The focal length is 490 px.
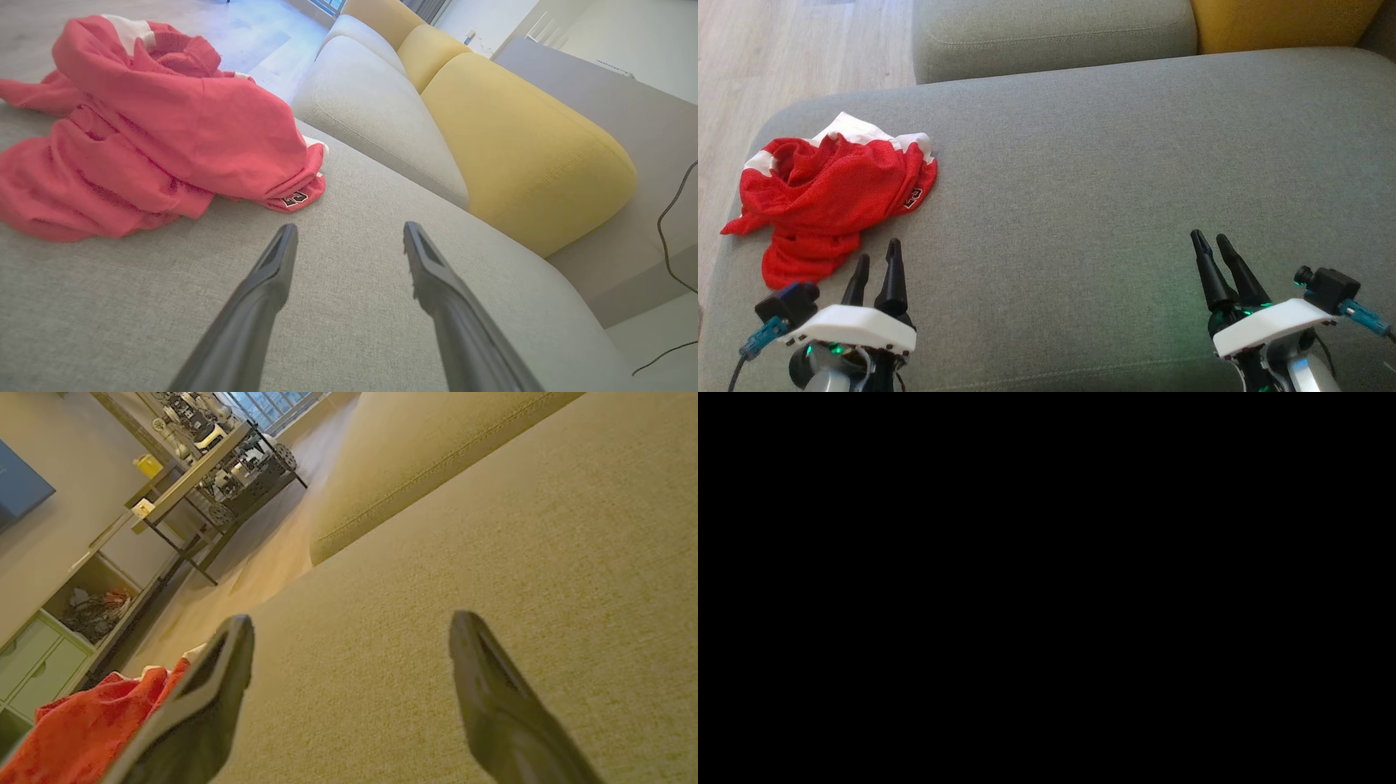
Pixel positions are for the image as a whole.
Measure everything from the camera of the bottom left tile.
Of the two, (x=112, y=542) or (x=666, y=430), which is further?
(x=112, y=542)

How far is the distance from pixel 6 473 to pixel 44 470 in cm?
27.2

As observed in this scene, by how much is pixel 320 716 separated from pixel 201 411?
2997 mm

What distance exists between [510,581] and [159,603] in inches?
119.33

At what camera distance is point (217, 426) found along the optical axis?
2994 mm

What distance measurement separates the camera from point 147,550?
2.870 metres

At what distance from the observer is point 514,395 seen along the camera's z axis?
61.2 centimetres

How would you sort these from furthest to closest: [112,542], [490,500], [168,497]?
[112,542]
[168,497]
[490,500]

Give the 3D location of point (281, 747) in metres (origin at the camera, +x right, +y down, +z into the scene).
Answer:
(-0.045, 0.107, 0.327)

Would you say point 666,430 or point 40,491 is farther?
point 40,491

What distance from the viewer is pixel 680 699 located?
7.10 inches

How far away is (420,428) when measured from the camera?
0.712 metres

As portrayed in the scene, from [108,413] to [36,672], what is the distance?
2209 mm

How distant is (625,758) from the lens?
0.181m

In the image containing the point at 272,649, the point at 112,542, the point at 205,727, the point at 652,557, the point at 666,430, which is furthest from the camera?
the point at 112,542

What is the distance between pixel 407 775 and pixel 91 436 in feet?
12.354

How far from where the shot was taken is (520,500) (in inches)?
13.30

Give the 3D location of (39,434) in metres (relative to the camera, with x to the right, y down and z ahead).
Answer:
(-1.944, -0.969, 3.041)

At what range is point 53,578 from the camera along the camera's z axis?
2713 mm

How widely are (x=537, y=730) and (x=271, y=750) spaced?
28.5cm

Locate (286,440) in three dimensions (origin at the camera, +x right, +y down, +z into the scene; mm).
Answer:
(-531, -1238, 4139)

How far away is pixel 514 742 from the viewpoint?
0.241 feet

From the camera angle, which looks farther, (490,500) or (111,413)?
(111,413)
